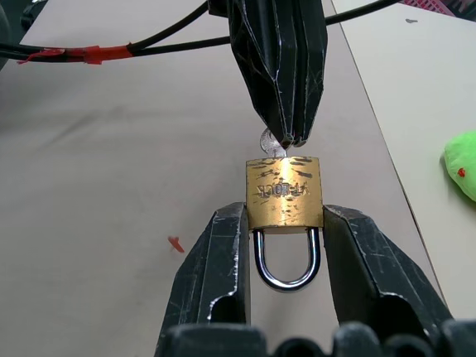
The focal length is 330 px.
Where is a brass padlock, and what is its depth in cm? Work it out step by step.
Pixel: (284, 188)
Edge pixels: (282, 158), (287, 291)
Apparent size = sqrt((287 - 282)^2 + (291 - 158)^2) = 133 px
Physical size: about 4.3 cm
Depth = focal length * physical size / apparent size = 330 * 4.3 / 133 = 10.7 cm
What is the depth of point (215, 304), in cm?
6.2
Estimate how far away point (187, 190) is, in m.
0.260
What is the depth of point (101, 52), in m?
0.236
